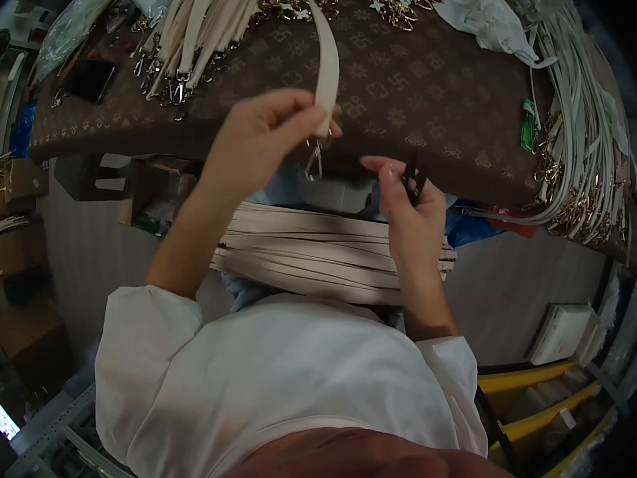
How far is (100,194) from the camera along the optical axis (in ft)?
2.169

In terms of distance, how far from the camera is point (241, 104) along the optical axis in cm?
15.5

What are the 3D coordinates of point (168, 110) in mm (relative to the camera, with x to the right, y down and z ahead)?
(-182, -162, 230)

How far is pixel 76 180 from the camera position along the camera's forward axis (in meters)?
0.491

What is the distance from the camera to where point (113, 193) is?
73.6cm

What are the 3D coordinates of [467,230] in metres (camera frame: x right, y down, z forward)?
(0.647, -0.038, 0.919)

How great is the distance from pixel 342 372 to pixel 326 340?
0.036 meters

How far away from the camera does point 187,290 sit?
0.266 m

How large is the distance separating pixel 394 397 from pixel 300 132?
0.807ft

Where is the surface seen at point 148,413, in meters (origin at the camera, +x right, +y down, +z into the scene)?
(-0.129, 0.139, 0.120)

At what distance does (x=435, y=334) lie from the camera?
0.273 meters

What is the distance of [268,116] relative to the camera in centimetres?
16.4

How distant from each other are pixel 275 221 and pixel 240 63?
10.03 inches

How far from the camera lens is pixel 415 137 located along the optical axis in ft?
0.763

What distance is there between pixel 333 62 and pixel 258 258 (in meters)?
0.298

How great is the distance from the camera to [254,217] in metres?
0.408

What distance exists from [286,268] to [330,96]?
10.15 inches
